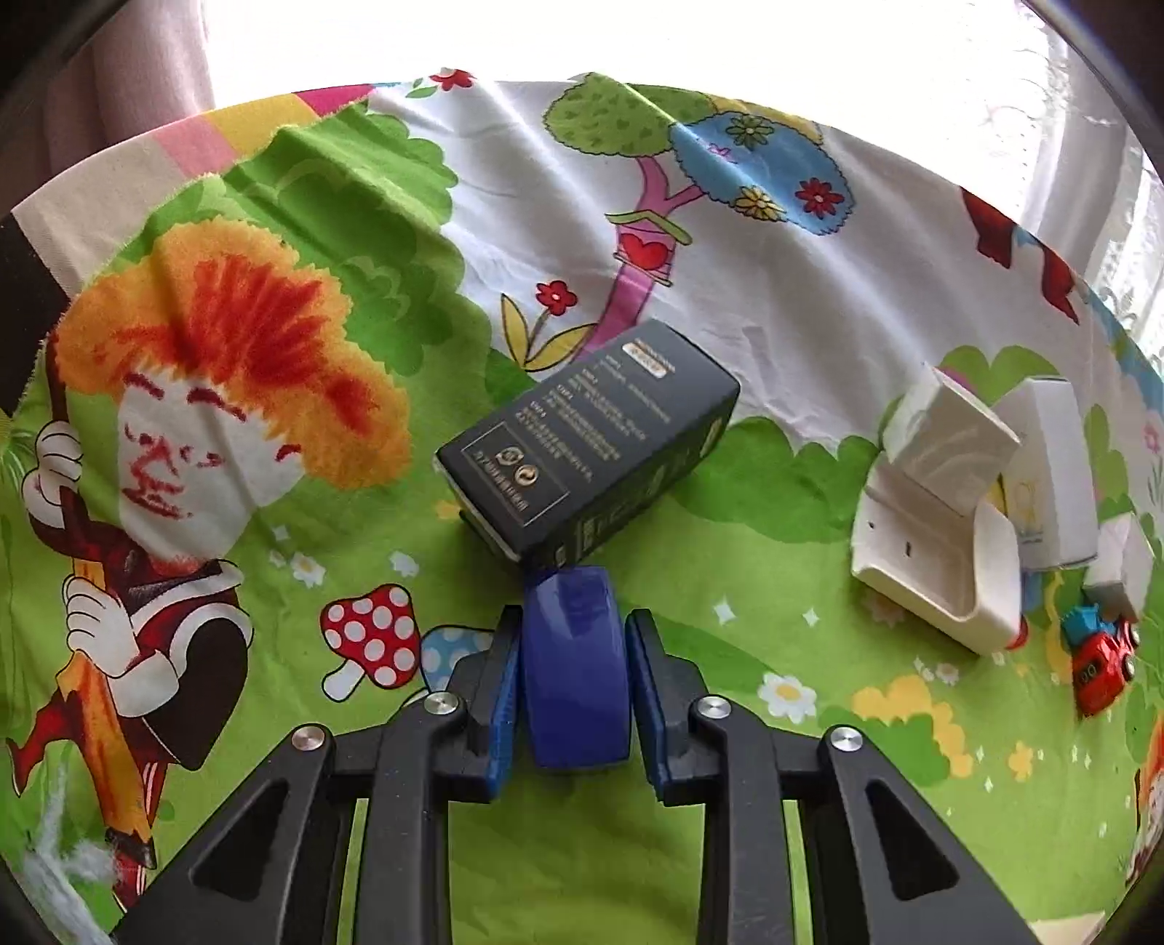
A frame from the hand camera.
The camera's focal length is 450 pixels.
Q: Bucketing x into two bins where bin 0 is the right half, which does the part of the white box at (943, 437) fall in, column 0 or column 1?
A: column 0
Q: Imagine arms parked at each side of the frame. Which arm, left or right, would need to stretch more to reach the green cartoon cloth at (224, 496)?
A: right
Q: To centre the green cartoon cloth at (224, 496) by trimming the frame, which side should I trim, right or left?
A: right
